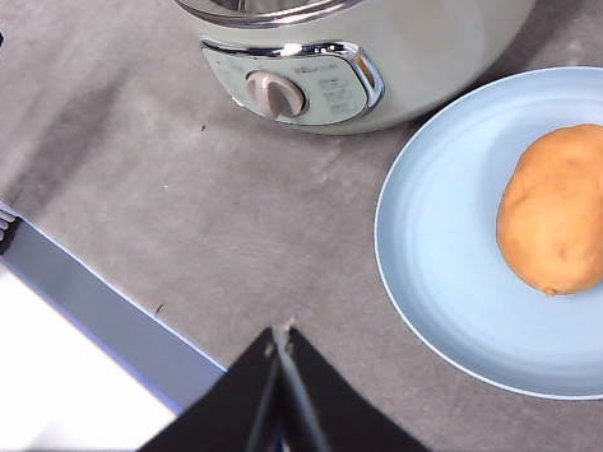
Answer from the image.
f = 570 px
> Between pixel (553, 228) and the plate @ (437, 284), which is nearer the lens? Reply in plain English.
Between the plate @ (437, 284) and pixel (553, 228), the one that comes first in depth is pixel (553, 228).
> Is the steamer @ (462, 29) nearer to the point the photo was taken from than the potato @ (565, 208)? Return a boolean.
false
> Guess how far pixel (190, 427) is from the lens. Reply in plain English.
The range from the camera to pixel (190, 427) is 85 mm.
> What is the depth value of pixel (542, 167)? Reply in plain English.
Along the camera's viewing axis, pixel (542, 167) is 308 mm out.
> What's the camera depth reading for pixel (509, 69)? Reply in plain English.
The estimated depth of pixel (509, 69) from the camera is 405 mm.
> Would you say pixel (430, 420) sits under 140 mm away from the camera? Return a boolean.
false
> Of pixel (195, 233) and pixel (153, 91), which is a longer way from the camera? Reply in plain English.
Comparing pixel (195, 233) with pixel (153, 91), the object at greater depth is pixel (153, 91).
